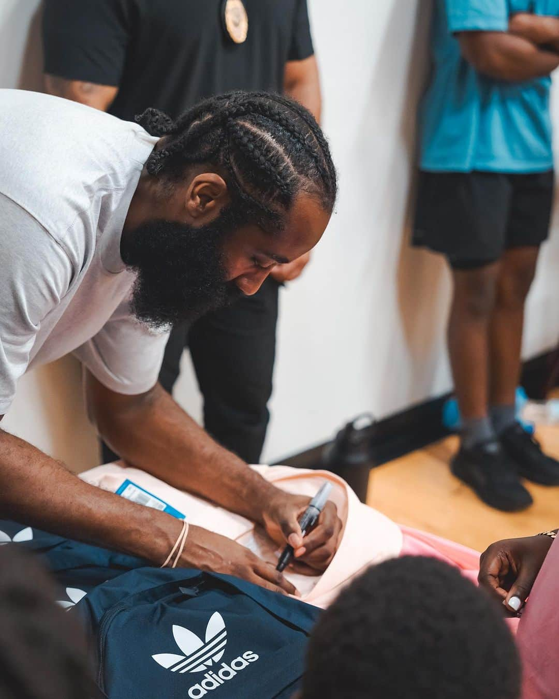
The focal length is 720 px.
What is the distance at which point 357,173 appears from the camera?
79.4 inches

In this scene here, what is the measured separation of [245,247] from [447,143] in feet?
3.98

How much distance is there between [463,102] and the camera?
1.94m

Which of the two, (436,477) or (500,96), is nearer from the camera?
(500,96)

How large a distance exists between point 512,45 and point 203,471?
1.31 metres

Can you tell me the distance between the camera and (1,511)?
1008 millimetres

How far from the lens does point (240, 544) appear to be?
108cm

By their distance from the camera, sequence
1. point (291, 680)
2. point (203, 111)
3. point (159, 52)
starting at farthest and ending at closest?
point (159, 52) → point (203, 111) → point (291, 680)

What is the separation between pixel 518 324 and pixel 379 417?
555 mm

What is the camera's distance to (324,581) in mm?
1008

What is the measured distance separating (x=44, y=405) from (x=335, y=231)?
917 millimetres

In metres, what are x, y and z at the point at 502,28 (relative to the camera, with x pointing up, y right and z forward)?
(0.78, 0.54, 1.74)

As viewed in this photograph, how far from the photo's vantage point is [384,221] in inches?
85.0

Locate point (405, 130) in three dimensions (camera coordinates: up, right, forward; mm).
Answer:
(643, 368, 2105)

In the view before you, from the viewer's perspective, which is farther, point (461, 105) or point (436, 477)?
point (436, 477)

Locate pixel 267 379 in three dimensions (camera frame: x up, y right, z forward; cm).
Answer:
(-7, -3, 174)

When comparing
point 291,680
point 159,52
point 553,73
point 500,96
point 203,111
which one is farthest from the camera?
point 553,73

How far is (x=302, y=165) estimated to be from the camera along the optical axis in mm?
935

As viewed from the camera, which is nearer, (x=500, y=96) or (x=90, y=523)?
(x=90, y=523)

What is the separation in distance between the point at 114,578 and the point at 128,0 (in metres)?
0.98

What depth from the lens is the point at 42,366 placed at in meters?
1.55

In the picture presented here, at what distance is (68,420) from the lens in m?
1.66

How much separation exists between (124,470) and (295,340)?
0.92m
